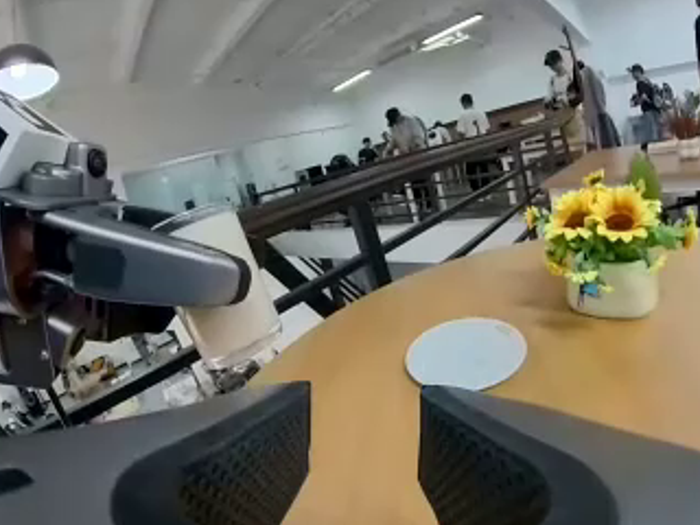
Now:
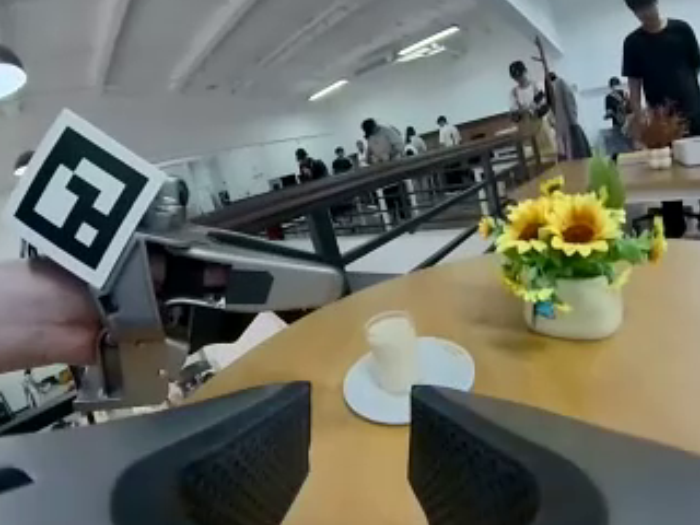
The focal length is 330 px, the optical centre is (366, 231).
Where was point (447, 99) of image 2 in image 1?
[471, 88]
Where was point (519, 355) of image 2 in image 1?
[565, 333]
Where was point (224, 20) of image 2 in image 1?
[247, 15]
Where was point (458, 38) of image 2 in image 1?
[482, 26]
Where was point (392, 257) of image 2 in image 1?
[425, 246]
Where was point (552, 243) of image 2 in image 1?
[597, 231]
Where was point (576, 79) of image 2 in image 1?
[603, 67]
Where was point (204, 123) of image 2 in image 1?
[230, 117]
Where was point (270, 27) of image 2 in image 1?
[293, 20]
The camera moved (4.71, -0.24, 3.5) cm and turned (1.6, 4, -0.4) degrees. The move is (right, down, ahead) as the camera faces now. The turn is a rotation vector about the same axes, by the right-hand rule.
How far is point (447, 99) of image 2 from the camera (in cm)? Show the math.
In image 1: (471, 88)
Lens distortion: too large to triangulate
Depth by eye: about 570.9 cm
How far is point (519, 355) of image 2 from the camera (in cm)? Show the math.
In image 1: (565, 333)
Lens distortion: too large to triangulate
Depth by eye: about 35.8 cm
